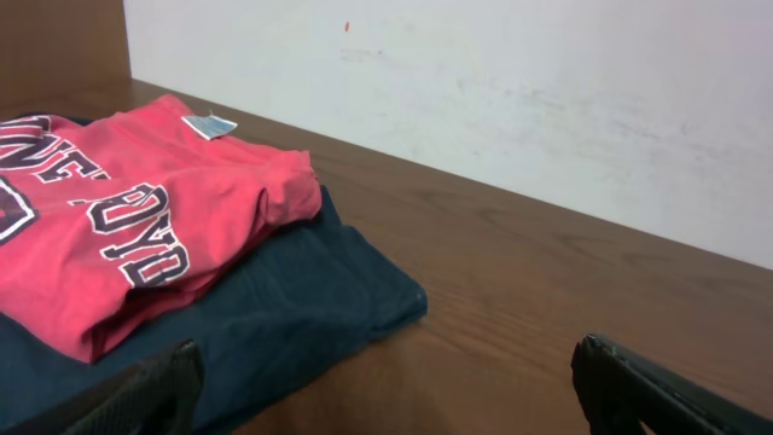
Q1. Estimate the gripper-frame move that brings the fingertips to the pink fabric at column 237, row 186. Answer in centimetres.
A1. The fingertips will meet the pink fabric at column 237, row 186 after a gripper-frame move of 9.8 centimetres to the left, 2.1 centimetres down and 16.5 centimetres forward.

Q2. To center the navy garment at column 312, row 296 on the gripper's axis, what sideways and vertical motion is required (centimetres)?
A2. Shift 5.1 centimetres to the left and 9.0 centimetres down.

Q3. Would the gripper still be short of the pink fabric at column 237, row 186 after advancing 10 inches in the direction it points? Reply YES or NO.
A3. NO.

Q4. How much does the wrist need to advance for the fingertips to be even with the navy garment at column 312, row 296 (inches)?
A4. Around 5.6 inches forward.

